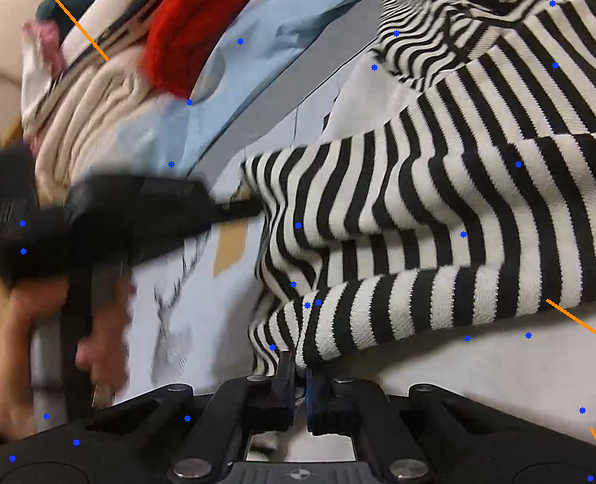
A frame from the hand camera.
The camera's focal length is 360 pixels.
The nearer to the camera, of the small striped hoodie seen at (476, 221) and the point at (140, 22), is the small striped hoodie seen at (476, 221).
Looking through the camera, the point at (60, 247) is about 16.1 cm away.
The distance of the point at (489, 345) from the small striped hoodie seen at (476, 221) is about 5.1 cm.
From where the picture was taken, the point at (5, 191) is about 15.2 cm away.
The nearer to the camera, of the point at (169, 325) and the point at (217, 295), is the point at (217, 295).
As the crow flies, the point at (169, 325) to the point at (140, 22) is 70.2 cm.
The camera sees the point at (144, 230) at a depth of 18.8 cm.
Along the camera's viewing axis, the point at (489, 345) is 12.8 cm out.
